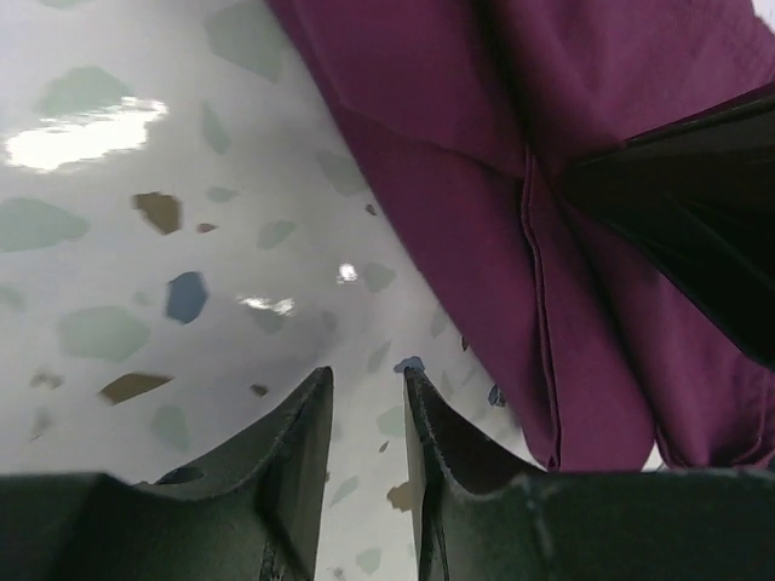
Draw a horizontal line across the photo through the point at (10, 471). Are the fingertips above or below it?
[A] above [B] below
[A] above
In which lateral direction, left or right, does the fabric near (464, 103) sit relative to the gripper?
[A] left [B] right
[B] right
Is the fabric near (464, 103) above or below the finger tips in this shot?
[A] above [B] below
[A] above
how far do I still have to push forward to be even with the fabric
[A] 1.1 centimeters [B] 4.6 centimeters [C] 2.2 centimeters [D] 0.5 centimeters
[B] 4.6 centimeters
